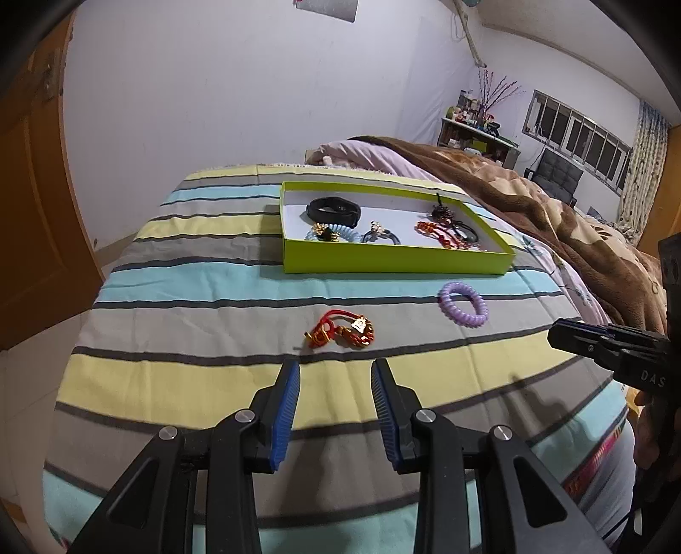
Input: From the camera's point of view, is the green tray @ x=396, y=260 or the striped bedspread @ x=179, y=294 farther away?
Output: green tray
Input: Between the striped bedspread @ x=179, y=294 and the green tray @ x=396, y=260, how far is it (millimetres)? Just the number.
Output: 198
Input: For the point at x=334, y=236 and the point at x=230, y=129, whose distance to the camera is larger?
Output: point at x=230, y=129
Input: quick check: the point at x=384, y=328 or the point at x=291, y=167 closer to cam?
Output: point at x=384, y=328
